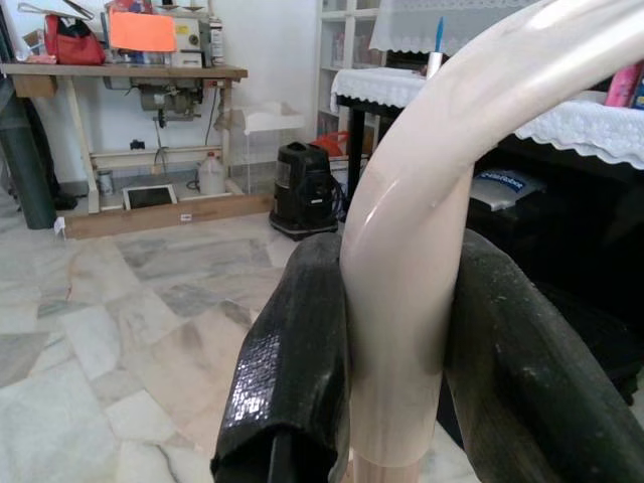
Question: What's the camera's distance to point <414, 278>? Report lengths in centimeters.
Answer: 6.7

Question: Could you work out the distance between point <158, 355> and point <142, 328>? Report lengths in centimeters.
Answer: 14.9

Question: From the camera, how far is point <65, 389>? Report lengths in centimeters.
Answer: 105.7

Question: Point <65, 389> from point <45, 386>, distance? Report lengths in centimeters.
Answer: 5.7

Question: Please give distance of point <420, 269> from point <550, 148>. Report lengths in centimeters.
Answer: 127.2

